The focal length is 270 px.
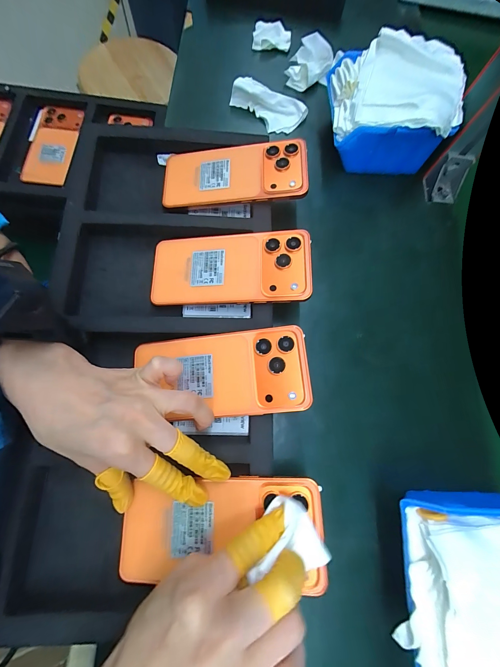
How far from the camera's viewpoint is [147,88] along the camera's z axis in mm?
741

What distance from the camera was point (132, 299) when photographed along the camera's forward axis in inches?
11.12

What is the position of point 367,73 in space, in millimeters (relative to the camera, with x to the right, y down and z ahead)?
(132, -292, 300)

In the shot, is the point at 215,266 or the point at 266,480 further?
the point at 215,266

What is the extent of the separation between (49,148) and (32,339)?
423 mm

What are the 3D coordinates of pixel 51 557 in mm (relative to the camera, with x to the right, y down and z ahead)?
(-163, 184, 219)

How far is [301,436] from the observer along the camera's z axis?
0.272 m

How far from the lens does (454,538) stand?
7.83 inches

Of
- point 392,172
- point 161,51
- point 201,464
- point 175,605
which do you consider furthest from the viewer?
point 161,51

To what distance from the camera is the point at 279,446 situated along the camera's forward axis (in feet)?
0.872

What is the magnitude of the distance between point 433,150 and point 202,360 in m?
0.368

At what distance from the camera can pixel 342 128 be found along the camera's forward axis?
12.19 inches

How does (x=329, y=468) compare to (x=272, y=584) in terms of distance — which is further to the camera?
(x=329, y=468)

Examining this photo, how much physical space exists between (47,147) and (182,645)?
2.054 ft

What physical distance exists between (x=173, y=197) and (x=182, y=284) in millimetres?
108

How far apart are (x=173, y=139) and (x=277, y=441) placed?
1.177 feet

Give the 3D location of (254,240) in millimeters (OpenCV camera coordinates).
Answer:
(4, -96, 277)

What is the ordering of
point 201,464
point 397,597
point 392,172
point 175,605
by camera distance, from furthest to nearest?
1. point 392,172
2. point 397,597
3. point 201,464
4. point 175,605

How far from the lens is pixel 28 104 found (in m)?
0.451

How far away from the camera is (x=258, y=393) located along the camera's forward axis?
0.236 m

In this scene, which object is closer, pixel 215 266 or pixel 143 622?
pixel 143 622

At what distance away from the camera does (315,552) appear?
19.2 cm

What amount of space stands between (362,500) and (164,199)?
1.229 ft
